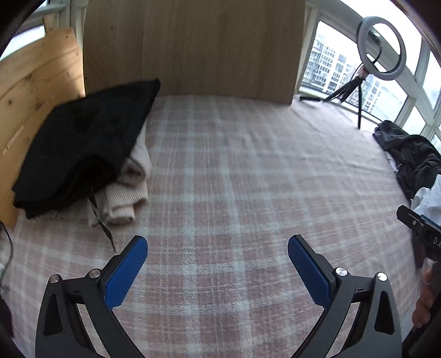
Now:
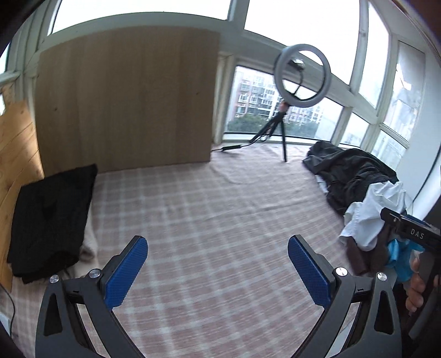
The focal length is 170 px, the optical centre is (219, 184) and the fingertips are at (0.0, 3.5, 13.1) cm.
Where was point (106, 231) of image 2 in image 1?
[166, 150]
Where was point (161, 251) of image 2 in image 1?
[245, 185]
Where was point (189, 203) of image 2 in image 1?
[276, 137]
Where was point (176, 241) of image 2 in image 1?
[264, 175]
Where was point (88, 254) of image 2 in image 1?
[136, 174]
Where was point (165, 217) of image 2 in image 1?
[248, 145]
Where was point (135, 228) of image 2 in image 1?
[208, 151]
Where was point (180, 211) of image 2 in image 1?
[267, 143]
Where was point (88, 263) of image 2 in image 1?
[131, 189]
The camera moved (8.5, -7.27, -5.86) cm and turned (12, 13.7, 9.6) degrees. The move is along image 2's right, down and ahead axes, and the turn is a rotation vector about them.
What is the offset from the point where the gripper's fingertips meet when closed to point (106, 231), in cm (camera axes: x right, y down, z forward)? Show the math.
Same point in image 1: (166, 150)
Lens distortion: too large to triangulate
Estimated depth ≈ 26.2 cm
Right of the camera ≈ -21.3 cm
Down from the camera ≈ 8.9 cm
Offset = (right, down, depth) − fingertips = (-21.3, 8.9, 26.2) − (0.0, 3.5, 13.1) = (-21.3, 5.4, 13.1) cm
If I closed now, would that point be between the fingertips? no
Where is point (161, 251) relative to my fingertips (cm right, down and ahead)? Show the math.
Same point in image 1: (245, 185)
Lens distortion: too large to triangulate
Estimated depth ≈ 26.0 cm
Right of the camera ≈ -9.7 cm
Down from the camera ≈ 11.3 cm
Offset = (right, down, depth) − fingertips = (-9.7, 11.3, 26.0) − (0.0, 3.5, 13.1) = (-9.7, 7.8, 12.9) cm
If I closed now, would that point be between the fingertips? no
